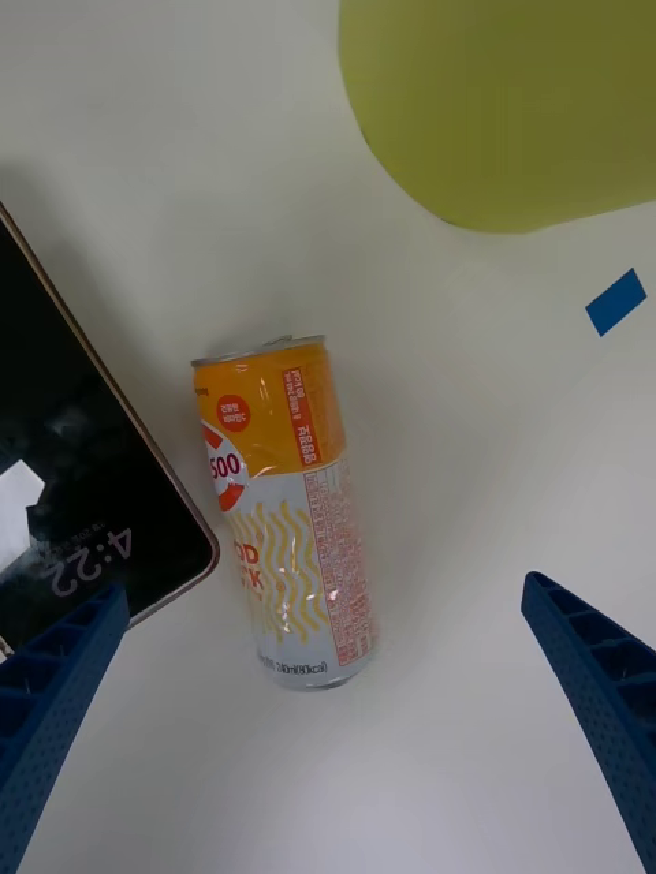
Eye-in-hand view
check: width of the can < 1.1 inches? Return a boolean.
false
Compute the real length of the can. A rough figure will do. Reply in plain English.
In the real world, the longest dimension of the can is about 5 inches.
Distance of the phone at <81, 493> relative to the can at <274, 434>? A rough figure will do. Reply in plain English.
Going straight from the can at <274, 434> to the phone at <81, 493> covers 3 inches.
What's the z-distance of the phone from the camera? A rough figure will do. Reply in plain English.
From where the picture was taken, the phone is about 7 inches away.
